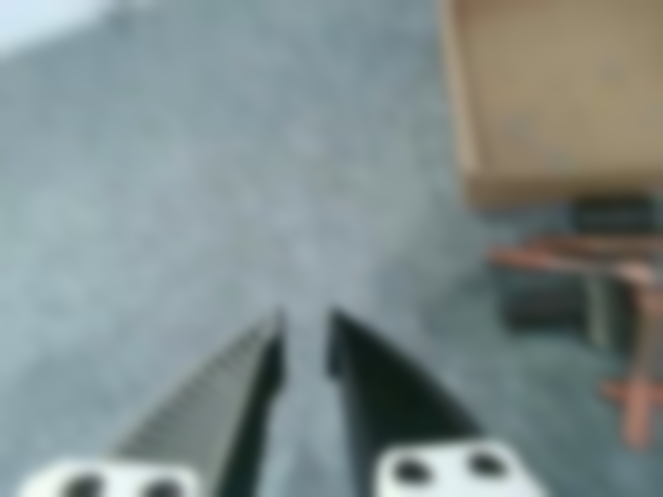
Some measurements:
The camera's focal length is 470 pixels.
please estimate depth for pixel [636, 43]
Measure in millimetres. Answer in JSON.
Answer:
{"result_mm": 242}
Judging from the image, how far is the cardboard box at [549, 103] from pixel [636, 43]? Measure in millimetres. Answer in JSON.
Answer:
{"result_mm": 54}
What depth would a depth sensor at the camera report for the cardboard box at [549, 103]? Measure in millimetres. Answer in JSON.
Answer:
{"result_mm": 245}
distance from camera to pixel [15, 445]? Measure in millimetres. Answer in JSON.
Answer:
{"result_mm": 264}
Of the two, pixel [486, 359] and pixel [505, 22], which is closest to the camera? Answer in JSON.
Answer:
{"result": "pixel [486, 359]"}
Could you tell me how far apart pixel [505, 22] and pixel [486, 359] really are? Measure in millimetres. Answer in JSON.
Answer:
{"result_mm": 187}
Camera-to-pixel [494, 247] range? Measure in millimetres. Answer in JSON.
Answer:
{"result_mm": 231}
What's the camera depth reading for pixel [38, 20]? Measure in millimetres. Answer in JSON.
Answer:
{"result_mm": 366}
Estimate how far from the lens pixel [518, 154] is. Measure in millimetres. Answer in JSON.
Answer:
{"result_mm": 240}
